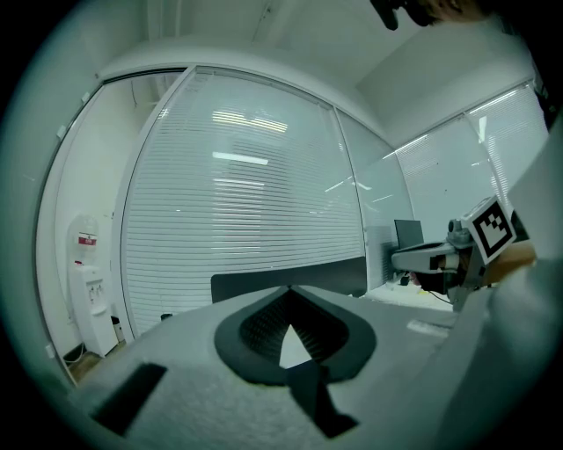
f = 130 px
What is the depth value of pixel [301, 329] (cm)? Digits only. 8.8
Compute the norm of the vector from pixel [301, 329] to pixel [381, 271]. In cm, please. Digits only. 103.5
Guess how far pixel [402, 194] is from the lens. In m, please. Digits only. 1.210
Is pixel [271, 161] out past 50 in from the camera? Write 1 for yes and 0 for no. 0
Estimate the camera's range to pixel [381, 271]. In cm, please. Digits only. 81.3
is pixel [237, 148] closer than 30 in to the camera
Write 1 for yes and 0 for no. 1
